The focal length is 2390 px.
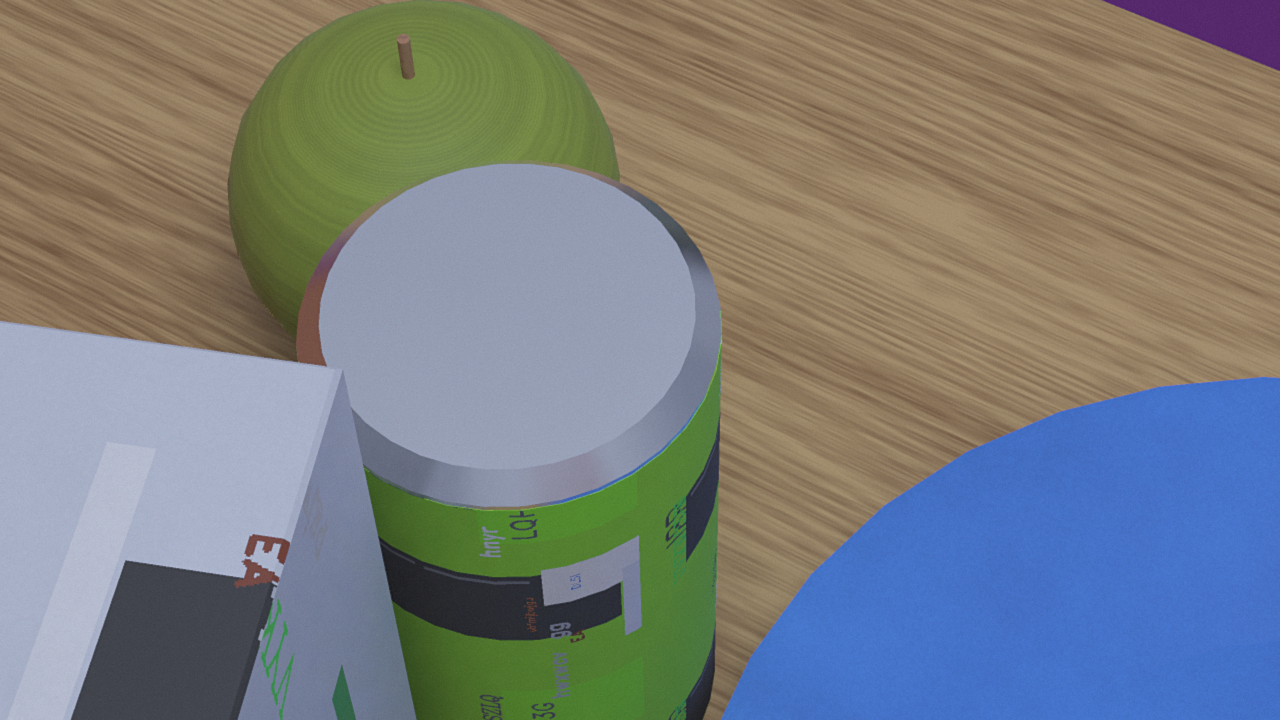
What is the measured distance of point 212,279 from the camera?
1.717 ft

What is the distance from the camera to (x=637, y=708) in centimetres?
41.9

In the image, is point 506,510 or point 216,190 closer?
point 506,510

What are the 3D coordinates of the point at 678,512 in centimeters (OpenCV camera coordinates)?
(0.6, 2.4, 37.7)

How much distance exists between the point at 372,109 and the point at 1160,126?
7.55 inches

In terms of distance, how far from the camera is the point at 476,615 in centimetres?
38.0

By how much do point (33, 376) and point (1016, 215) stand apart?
10.81 inches

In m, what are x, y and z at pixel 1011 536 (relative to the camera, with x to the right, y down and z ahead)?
(0.073, 0.035, 0.467)

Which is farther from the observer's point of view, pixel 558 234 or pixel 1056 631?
pixel 1056 631

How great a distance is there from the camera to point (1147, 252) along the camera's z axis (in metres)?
0.524

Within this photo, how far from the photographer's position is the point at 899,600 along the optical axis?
0.458 metres

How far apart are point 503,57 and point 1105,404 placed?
0.139 meters

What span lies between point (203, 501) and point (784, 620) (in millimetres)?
175

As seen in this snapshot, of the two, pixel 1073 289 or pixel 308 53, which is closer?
pixel 308 53

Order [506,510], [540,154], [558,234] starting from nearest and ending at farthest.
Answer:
1. [506,510]
2. [558,234]
3. [540,154]

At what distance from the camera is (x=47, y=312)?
519 mm

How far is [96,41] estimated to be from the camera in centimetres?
56.4

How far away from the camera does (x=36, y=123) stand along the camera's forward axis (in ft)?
1.804

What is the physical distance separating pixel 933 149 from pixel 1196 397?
94 mm

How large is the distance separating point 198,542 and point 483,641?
0.097 m

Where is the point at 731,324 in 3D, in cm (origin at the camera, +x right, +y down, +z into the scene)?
(2.0, -0.8, 51.4)

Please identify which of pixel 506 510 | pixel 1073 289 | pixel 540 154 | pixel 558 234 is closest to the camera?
pixel 506 510

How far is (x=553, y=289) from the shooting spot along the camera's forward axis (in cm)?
36.9
